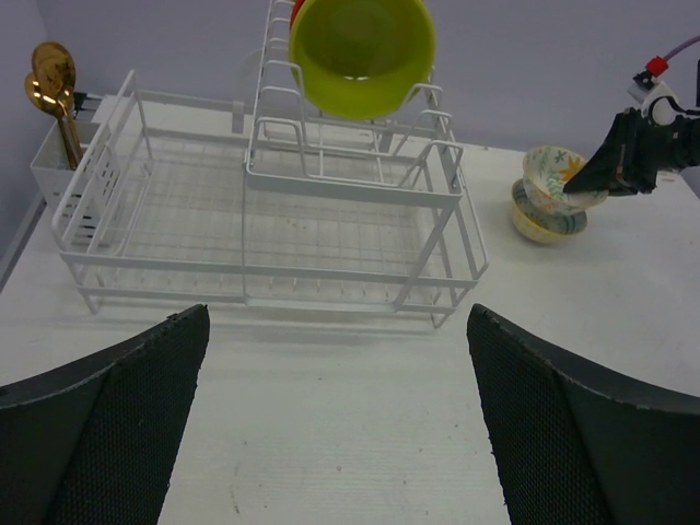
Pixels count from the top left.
nearer the camera? point (79, 148) or the rack at (273, 224)
=> point (79, 148)
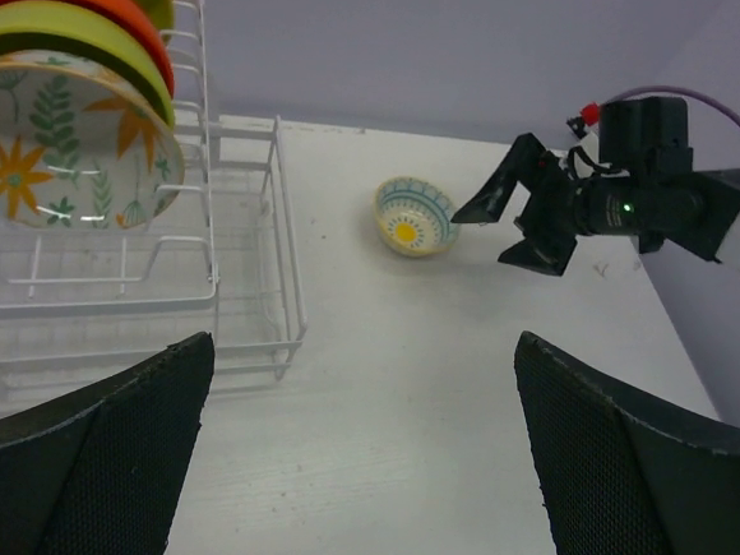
nearer the camera? the white floral bowl at (59, 138) or point (650, 517)
=> point (650, 517)
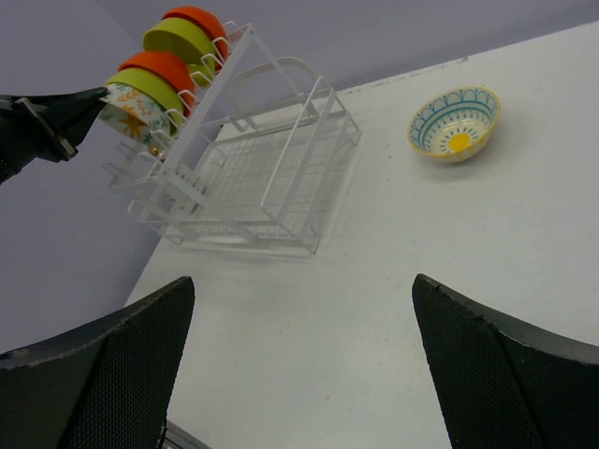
nearer the camera? the blue-and-yellow bowl at (456, 124) or point (82, 341)
=> point (82, 341)
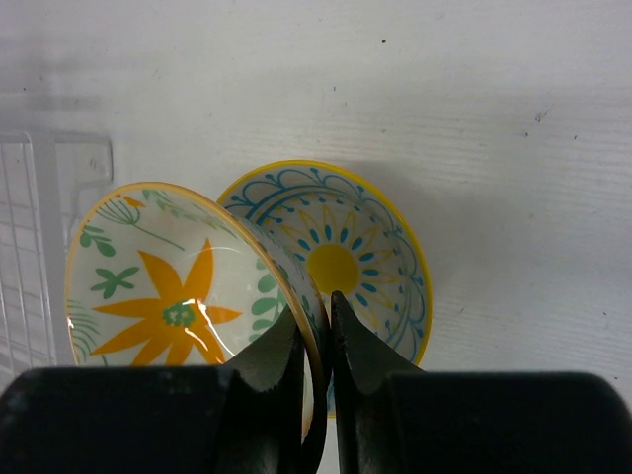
nearer the camera? the tilted floral bowl at (163, 296) or the patterned bowl at (370, 262)
=> the tilted floral bowl
